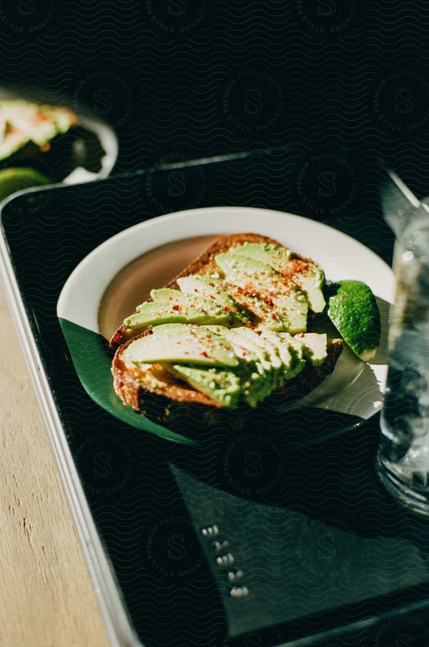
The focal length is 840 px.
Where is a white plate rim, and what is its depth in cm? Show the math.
Location: (217, 224)
Edges: (91, 253), (393, 281)
Span in the image = √((393 − 91)² + (281 − 253)²) = 303 px
Actual span ≈ 18.7 cm
Depth = focal length × actual span / span in the image = 840 × 18.7 / 303 = 51.8 cm
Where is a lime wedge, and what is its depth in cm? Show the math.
Location: (355, 316)
Edges: (341, 281), (371, 358)
Span in the image = √((371 − 341)² + (358 − 281)²) = 83 px
Actual span ≈ 4.6 cm
Depth = focal length × actual span / span in the image = 840 × 4.6 / 83 = 46.6 cm
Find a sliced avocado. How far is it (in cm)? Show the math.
Location: (181, 347)
Edges: (128, 346), (233, 350)
Span in the image = √((233 − 128)² + (350 − 346)²) = 105 px
Actual span ≈ 5.4 cm
Depth = focal length × actual span / span in the image = 840 × 5.4 / 105 = 43.2 cm
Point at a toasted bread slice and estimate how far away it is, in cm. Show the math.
Location: (180, 394)
Edges: (116, 393), (341, 340)
Span in the image = √((341 − 116)² + (393 − 340)²) = 231 px
Actual span ≈ 12.1 cm
Depth = focal length × actual span / span in the image = 840 × 12.1 / 231 = 44.0 cm
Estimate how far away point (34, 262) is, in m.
0.52
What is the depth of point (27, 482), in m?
0.43
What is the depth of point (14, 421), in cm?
45.3
